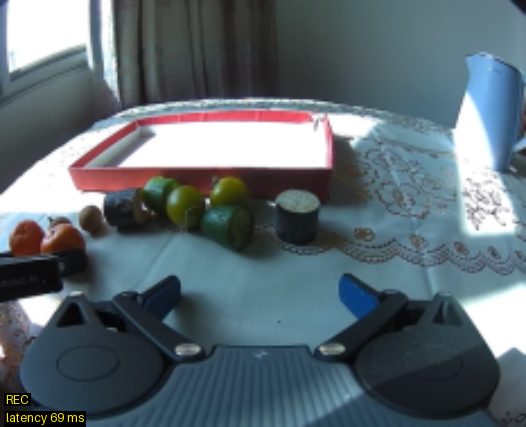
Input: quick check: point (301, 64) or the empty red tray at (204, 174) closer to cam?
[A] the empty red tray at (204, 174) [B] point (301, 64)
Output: [A]
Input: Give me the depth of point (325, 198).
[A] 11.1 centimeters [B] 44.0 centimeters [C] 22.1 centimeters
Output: [C]
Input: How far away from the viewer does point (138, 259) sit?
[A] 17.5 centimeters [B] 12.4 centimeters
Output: [A]
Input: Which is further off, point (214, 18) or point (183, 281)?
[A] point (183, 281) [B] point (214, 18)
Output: [B]
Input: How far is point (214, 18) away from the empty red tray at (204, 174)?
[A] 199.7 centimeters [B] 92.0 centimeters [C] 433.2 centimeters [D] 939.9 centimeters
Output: [B]
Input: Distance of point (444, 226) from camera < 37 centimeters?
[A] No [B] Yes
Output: [B]
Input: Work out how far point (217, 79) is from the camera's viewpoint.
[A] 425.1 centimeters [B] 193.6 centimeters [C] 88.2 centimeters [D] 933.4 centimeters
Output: [C]
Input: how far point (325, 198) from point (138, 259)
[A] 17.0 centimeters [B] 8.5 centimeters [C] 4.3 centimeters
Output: [A]
